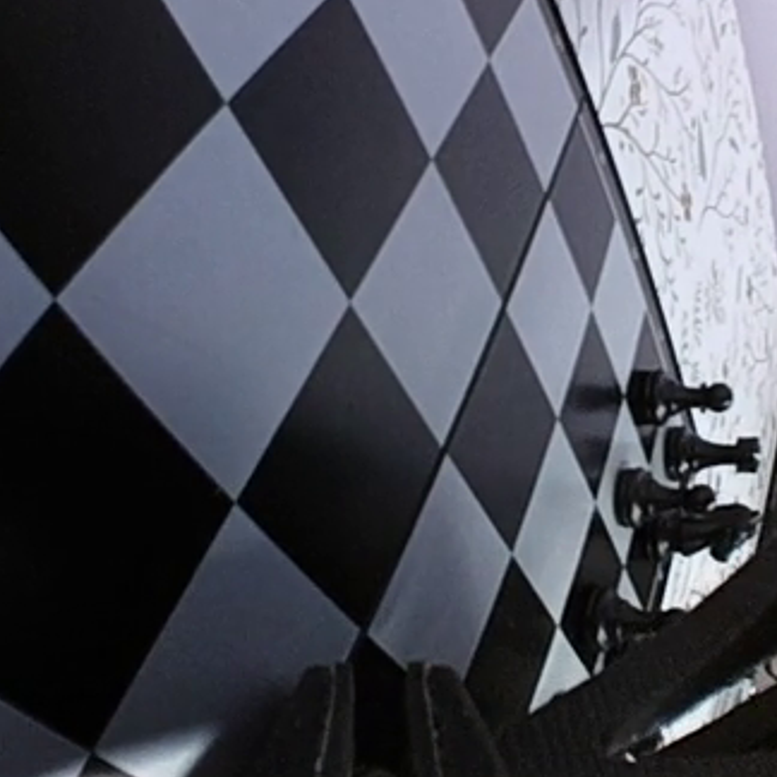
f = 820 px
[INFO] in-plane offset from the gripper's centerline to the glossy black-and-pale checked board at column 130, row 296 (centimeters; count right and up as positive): [-2.5, 5.2]
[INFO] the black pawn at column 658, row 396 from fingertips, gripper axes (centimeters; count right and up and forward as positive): [7.5, -3.0, 11.4]
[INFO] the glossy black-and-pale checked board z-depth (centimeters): 7.8
